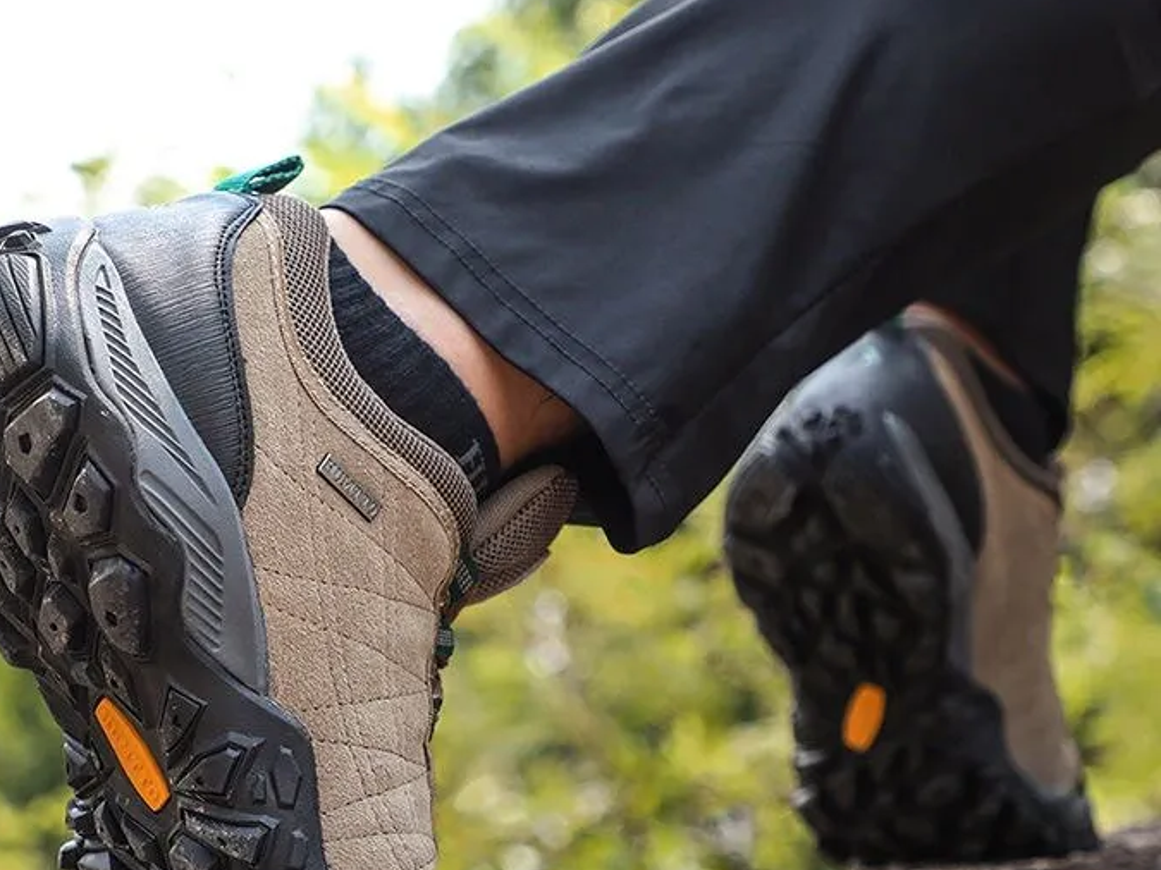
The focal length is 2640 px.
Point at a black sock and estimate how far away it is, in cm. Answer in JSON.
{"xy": [411, 375], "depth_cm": 78.4}
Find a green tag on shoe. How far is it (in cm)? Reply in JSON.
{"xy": [264, 177], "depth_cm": 81.6}
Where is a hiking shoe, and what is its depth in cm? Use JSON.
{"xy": [219, 626], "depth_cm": 73.7}
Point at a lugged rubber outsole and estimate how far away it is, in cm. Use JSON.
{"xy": [150, 685], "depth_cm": 73.6}
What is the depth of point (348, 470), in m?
0.772
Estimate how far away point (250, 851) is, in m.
0.728
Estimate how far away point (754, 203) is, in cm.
79.6
